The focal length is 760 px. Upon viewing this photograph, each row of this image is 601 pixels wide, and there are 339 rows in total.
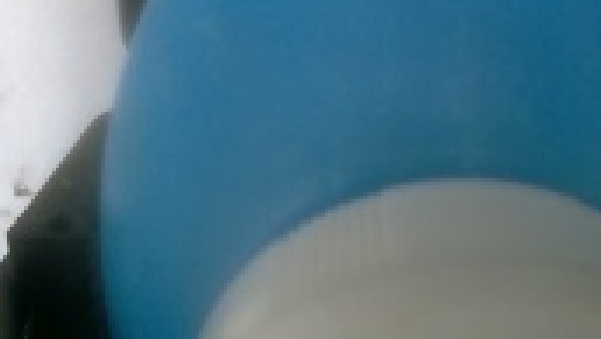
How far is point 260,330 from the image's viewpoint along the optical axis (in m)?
0.064

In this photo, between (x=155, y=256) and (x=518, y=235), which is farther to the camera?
(x=155, y=256)

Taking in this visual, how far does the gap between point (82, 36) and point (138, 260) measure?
0.218 meters

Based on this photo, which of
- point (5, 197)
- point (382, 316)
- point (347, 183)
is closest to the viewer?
point (382, 316)

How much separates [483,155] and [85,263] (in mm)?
52

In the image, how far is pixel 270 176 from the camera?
0.276 feet

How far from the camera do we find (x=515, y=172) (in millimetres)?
80

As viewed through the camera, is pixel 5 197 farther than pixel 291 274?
Yes

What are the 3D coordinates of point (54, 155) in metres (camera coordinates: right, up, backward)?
(-0.101, 0.006, -0.312)

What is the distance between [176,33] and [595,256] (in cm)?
5.4

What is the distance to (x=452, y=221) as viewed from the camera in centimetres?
6.9

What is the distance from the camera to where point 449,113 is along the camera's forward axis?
81mm

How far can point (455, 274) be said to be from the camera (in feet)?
0.204

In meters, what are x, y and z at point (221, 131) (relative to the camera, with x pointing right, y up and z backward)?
(-0.009, 0.004, -0.088)

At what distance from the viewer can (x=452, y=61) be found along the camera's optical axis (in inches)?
3.25

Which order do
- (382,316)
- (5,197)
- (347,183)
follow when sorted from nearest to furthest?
(382,316)
(347,183)
(5,197)

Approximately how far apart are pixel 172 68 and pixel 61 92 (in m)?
0.225

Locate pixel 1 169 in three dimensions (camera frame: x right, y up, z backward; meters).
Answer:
(-0.124, 0.000, -0.316)

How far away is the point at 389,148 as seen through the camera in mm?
81

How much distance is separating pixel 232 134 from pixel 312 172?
1.1 centimetres

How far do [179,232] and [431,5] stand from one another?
39 millimetres

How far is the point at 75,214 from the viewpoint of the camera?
101 mm

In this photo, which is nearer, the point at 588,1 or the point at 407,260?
the point at 407,260
